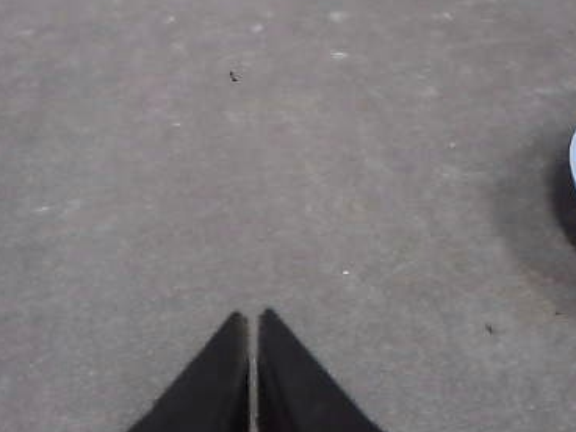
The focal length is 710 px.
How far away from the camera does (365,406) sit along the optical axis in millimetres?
255

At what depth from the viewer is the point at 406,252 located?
12.55 inches

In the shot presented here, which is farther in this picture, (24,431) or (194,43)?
(194,43)

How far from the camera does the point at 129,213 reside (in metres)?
0.351

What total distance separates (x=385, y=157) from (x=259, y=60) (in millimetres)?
150

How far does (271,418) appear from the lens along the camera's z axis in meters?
0.101

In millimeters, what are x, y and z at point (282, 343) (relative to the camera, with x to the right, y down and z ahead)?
(-1, 19, 110)

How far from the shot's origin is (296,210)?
0.347 meters

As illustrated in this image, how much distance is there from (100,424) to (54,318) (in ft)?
0.200

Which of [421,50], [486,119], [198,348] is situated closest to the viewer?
[198,348]

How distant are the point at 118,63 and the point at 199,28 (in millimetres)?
77

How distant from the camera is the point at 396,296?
0.976 feet

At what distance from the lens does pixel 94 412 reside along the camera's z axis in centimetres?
25.7

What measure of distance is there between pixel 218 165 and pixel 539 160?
0.167 metres

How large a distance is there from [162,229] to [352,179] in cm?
10.0

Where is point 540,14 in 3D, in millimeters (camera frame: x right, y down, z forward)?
(184, -147, 519)

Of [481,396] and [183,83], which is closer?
[481,396]

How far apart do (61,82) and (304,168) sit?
0.200 m

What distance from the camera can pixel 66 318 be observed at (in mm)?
295

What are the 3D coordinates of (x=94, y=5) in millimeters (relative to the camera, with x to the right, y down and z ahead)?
(-166, -181, 593)

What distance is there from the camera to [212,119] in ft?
1.387

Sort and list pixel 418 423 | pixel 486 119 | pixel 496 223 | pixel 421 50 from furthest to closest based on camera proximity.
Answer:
pixel 421 50 → pixel 486 119 → pixel 496 223 → pixel 418 423
